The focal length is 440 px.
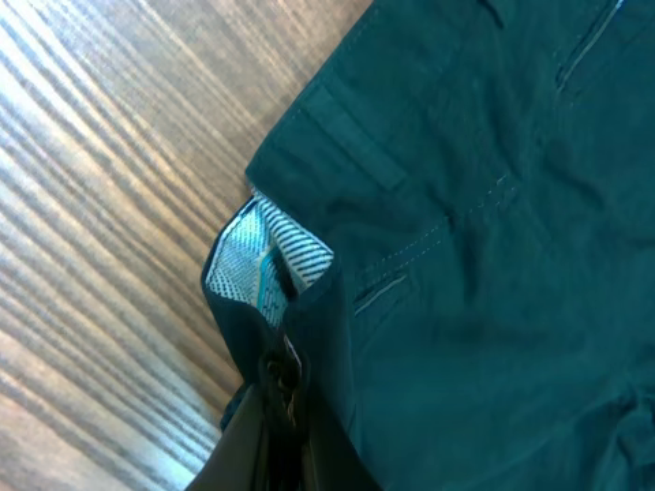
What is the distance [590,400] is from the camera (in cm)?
30.1

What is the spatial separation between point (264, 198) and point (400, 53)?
0.258 ft

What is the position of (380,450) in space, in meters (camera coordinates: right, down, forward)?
(0.028, 0.110, 0.240)

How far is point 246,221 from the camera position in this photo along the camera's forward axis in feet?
0.549

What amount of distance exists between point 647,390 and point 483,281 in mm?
188

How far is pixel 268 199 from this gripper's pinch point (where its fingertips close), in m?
0.091

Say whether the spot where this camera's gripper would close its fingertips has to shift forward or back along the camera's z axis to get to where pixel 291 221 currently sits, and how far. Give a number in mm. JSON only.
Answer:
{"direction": "forward", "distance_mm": 74}

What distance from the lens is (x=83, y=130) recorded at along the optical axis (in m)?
0.138

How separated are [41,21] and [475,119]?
0.554ft

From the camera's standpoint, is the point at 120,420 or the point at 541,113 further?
the point at 541,113

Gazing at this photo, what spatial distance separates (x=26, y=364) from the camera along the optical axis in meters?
0.152

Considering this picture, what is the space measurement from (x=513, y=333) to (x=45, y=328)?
23.0 cm

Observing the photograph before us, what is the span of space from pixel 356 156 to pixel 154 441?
0.148 m

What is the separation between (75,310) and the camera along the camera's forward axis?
0.154m

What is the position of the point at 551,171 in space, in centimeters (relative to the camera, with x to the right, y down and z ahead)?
(11.2, -3.7, 23.1)

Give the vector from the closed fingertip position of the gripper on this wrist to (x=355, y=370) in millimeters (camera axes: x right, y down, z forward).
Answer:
(22, 26, 119)

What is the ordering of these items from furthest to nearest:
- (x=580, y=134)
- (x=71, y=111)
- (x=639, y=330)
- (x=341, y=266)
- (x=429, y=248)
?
(x=639, y=330) → (x=580, y=134) → (x=429, y=248) → (x=341, y=266) → (x=71, y=111)

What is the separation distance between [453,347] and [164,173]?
17.0 centimetres

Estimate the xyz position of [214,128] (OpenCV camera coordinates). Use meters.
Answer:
(-0.041, -0.042, 0.156)

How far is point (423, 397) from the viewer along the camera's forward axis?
242mm

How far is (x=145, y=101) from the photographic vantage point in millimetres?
144

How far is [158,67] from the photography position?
0.142 metres

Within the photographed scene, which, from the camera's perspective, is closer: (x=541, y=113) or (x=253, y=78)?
(x=253, y=78)

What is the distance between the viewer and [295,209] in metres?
0.177

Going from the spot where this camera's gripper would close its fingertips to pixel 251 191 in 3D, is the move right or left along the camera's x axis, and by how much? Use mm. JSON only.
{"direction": "left", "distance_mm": 20}

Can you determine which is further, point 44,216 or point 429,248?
point 429,248

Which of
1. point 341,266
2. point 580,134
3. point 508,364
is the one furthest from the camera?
point 508,364
